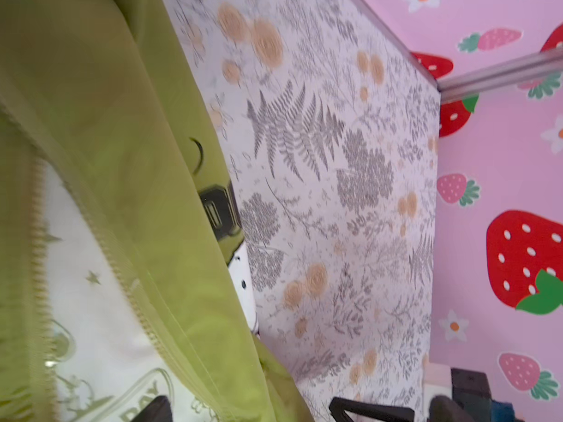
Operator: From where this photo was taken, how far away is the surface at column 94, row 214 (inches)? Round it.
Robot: 6 in
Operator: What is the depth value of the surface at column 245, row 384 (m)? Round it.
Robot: 0.19 m
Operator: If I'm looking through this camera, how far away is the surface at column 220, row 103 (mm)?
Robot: 271 mm
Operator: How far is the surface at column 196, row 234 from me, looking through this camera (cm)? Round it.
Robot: 17 cm
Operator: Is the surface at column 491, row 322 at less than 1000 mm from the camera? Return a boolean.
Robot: true
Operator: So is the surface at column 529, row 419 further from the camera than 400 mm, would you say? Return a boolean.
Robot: true
